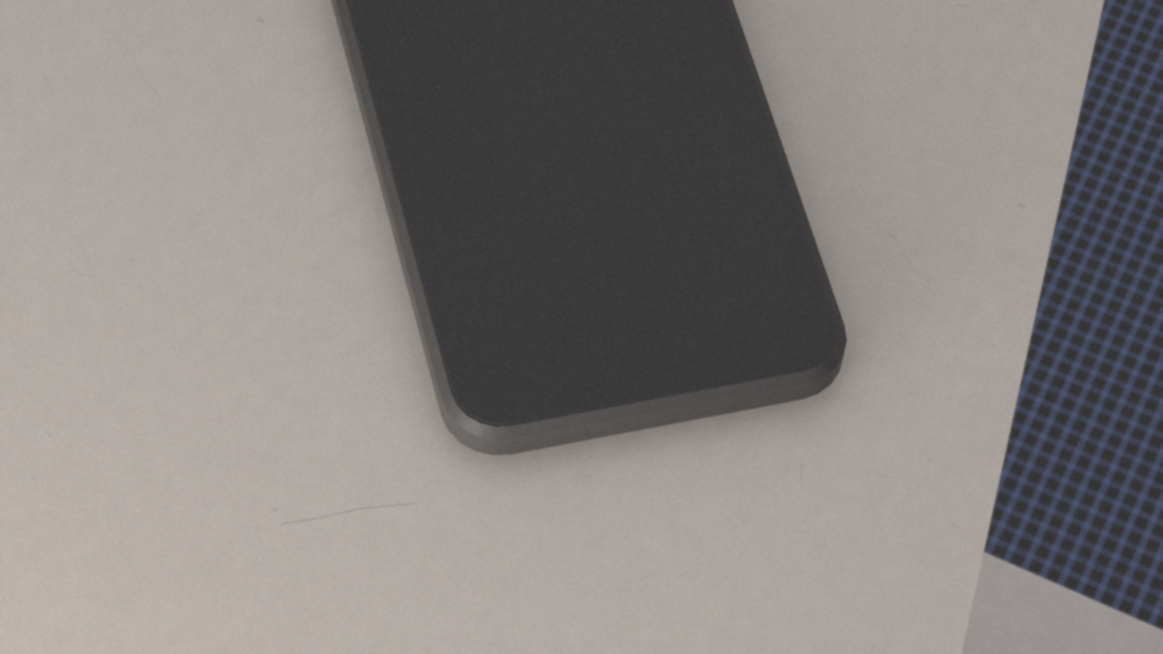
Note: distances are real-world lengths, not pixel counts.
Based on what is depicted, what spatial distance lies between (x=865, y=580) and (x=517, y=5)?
0.398 ft

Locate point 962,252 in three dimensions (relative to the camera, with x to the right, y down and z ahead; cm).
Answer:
(6.5, -1.3, 56.3)

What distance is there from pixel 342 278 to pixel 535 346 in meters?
0.037

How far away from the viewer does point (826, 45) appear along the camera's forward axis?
1.918ft

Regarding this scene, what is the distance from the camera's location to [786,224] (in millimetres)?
554

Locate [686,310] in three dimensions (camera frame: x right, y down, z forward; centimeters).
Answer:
(1.7, -0.3, 54.4)

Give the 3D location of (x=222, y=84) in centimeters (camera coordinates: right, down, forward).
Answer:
(-6.2, -4.2, 57.2)

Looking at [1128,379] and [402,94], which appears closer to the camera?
[402,94]

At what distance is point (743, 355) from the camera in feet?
1.770

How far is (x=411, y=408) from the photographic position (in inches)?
21.26

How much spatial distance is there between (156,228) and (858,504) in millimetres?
126

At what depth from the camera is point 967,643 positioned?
1129mm

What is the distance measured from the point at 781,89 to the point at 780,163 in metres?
0.023

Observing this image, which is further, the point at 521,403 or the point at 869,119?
the point at 869,119

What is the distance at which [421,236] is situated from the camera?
1.798 ft

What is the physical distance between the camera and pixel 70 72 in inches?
22.52

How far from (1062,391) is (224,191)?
171.1 cm

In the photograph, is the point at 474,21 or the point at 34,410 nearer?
the point at 34,410

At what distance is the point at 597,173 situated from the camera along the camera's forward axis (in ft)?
1.828

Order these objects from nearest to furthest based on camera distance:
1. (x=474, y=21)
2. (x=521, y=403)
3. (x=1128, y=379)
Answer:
(x=521, y=403), (x=474, y=21), (x=1128, y=379)

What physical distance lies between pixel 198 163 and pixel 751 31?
101mm

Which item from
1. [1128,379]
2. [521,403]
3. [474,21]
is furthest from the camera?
[1128,379]

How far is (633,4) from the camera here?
57.7 cm
